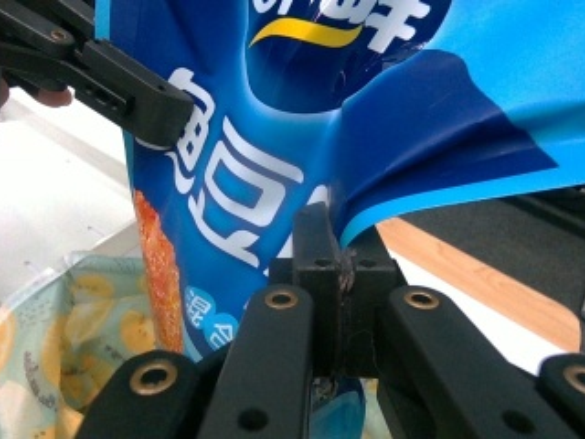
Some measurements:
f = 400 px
<question>Give the pixel coordinates of the snack bag.</question>
<answer>(267, 183)</answer>
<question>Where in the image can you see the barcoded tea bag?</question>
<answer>I can't find the barcoded tea bag in this picture.</answer>
<question>dist the spot at (141, 66) to the spot at (306, 74)? A rough figure will do.</question>
<answer>The distance is about 6 centimeters.</answer>
<question>Estimate how far the spot at (85, 348) lies from the spot at (529, 246) in the physical scene. A rough figure will do.</question>
<answer>I'd say 164 centimeters.</answer>
